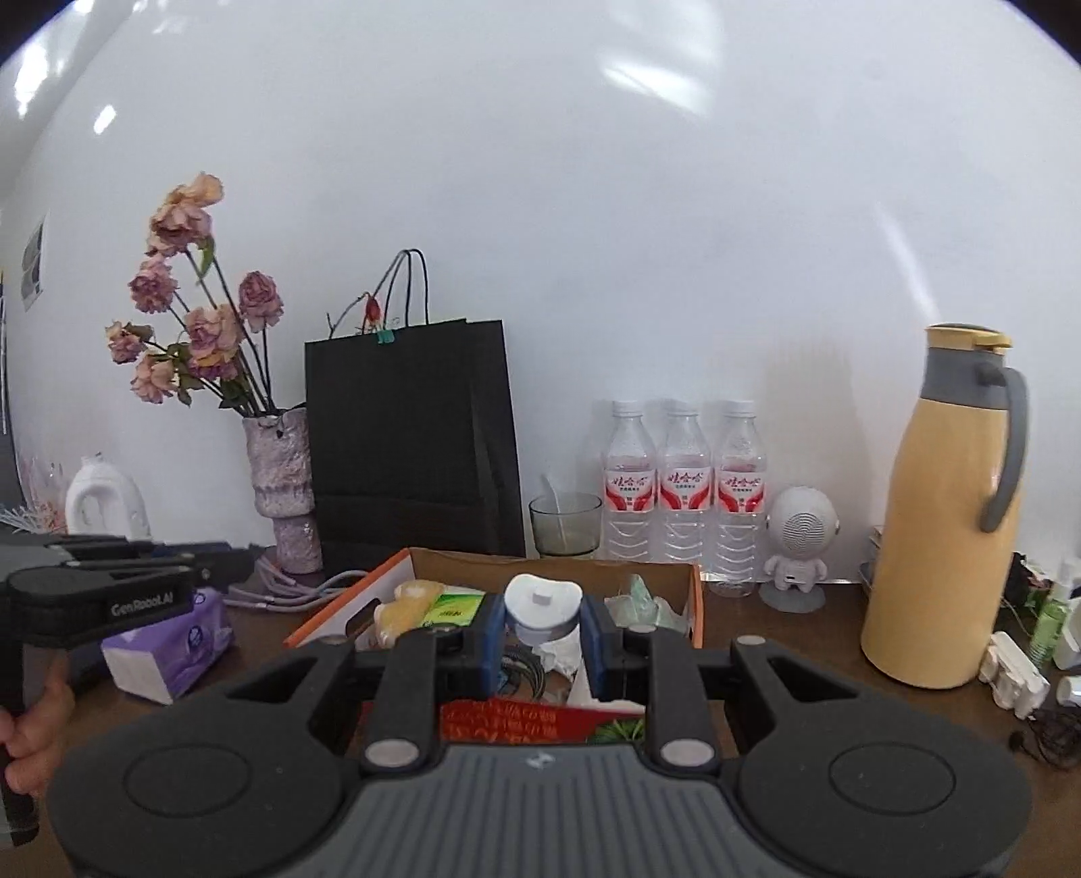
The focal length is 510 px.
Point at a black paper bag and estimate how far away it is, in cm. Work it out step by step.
Pixel: (413, 440)
Endpoints: (395, 328), (417, 547)
Apparent size = √((417 − 395)² + (547 − 328)²) = 220 px
Real size ≈ 25.4 cm
Depth = focal length × real size / apparent size = 510 × 25.4 / 220 = 58.9 cm
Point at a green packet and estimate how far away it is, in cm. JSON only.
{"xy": [457, 605], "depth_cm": 45.0}
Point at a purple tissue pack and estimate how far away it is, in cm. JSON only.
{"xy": [173, 646], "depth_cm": 37.4}
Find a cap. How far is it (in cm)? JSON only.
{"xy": [542, 605], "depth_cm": 14.3}
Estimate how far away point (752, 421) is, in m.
0.509
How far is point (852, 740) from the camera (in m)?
0.052
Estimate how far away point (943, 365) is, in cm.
30.6
